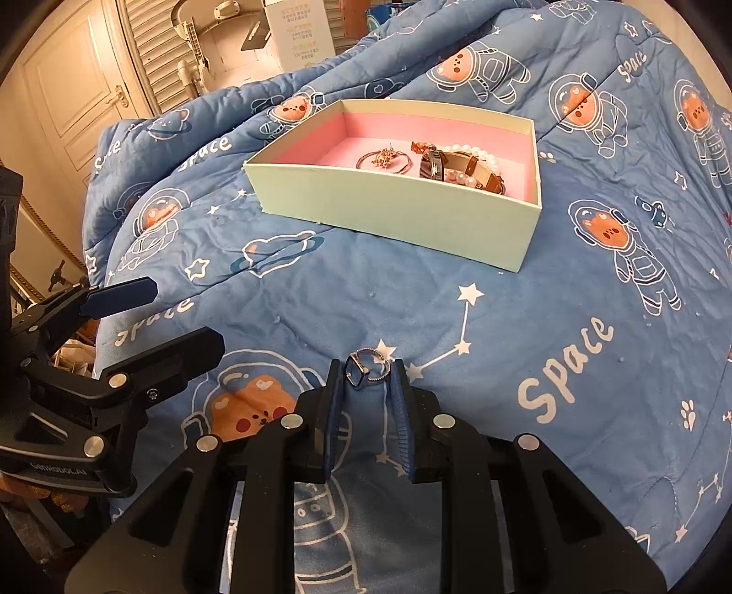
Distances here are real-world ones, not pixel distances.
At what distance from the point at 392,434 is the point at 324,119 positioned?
27.6 centimetres

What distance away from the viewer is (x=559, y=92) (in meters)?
0.187

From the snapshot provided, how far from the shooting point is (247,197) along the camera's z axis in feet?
0.757

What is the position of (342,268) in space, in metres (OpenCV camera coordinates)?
(-0.013, -0.016, 0.166)

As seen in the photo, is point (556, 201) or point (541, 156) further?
point (541, 156)

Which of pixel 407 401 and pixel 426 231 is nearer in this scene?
pixel 407 401

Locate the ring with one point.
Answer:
(364, 371)

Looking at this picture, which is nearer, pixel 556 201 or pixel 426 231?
pixel 426 231

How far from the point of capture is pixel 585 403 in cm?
9.5

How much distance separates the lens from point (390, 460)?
0.100 m

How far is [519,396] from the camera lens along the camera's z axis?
10.6 cm

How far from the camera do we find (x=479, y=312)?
13.6 cm

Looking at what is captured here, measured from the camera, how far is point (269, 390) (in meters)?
0.123

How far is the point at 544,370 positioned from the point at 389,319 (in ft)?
0.270

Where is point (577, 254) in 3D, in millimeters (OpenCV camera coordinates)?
(141, -27, 147)

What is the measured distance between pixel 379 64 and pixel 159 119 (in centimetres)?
27.9

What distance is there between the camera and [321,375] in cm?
12.7

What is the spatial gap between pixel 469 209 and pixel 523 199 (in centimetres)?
9.6

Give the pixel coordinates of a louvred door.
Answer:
[151,50]

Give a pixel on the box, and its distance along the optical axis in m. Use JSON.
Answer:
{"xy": [394, 206], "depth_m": 0.156}
